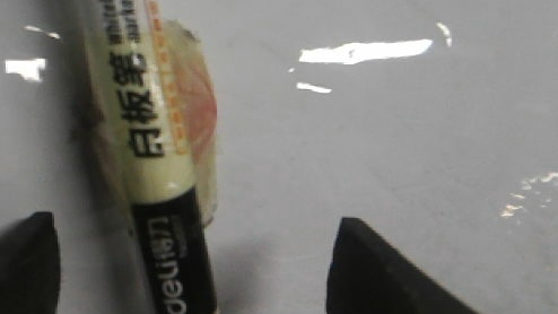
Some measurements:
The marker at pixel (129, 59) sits 4.4 centimetres from the gripper's fingertips.
